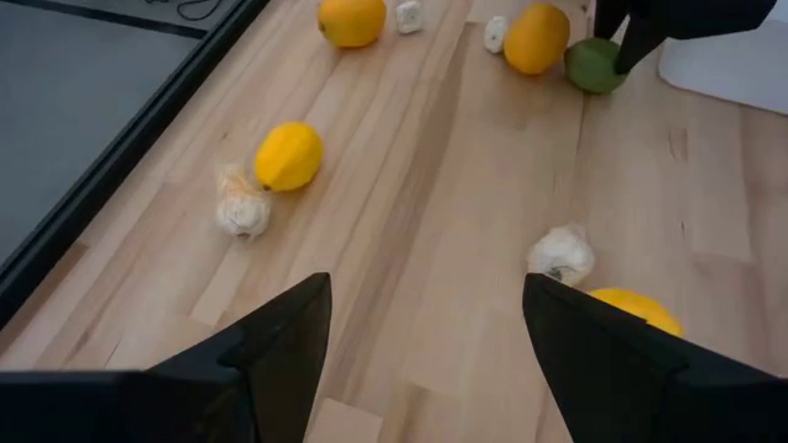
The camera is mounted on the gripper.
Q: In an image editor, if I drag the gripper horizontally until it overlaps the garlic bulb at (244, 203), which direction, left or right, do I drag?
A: Left
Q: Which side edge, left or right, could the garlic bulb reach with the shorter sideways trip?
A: Left
